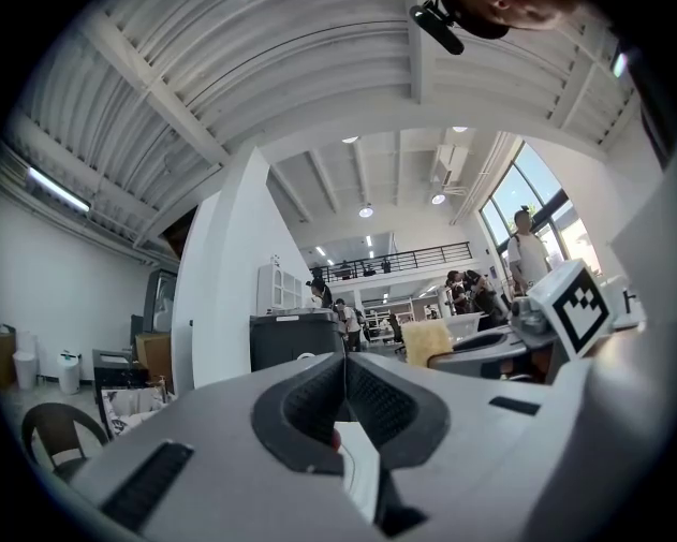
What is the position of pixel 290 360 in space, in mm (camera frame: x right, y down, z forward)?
(-273, 504, 825)

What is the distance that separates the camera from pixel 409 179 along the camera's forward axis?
491.9 cm

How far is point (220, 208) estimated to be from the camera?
89.2 cm

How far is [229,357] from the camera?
0.660 m

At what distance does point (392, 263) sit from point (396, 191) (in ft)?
9.044

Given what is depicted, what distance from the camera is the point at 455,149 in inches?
126.31

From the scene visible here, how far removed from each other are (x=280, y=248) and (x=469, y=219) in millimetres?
6458

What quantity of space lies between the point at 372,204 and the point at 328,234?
7.214 feet

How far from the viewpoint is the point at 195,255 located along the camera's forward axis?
1.380 meters

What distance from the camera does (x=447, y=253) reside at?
535.7 cm

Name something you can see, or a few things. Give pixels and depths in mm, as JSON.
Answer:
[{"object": "sponge", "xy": [426, 341], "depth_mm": 156}]

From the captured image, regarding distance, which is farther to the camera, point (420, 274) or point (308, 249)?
point (308, 249)

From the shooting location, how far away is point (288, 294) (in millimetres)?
2598

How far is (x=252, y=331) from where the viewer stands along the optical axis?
0.905 meters

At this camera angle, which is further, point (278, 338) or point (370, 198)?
point (370, 198)

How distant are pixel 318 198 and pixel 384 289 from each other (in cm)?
435.5

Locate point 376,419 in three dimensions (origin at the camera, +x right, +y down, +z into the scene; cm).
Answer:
(2.0, 8.2, 6.9)

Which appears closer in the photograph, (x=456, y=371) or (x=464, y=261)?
(x=456, y=371)
